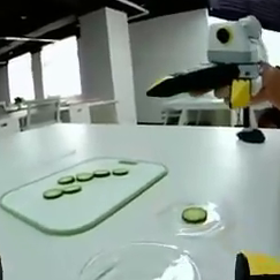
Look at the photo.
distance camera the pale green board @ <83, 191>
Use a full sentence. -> Seen from the camera, the pale green board @ <83, 191> lies at a depth of 0.38 m.
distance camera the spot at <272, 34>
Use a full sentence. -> Seen from the camera, the spot at <272, 34> lies at a depth of 3.77 m.
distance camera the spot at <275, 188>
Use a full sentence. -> Seen from the camera, the spot at <275, 188> lies at a depth of 0.34 m.
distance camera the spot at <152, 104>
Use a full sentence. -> Seen from the camera, the spot at <152, 104> lies at a depth of 5.47 m.
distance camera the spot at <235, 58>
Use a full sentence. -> Seen from the camera, the spot at <235, 58> lies at a depth of 0.32 m.
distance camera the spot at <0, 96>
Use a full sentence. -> Seen from the camera, the spot at <0, 96> lies at a depth of 5.42 m.
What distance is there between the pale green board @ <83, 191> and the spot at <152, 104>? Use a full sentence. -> As the crow flies, the pale green board @ <83, 191> to the spot at <152, 104> is 5.17 m.
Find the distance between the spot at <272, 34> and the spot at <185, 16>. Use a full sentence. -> A straight line from the spot at <272, 34> to the spot at <185, 16> would be 1.90 m long.
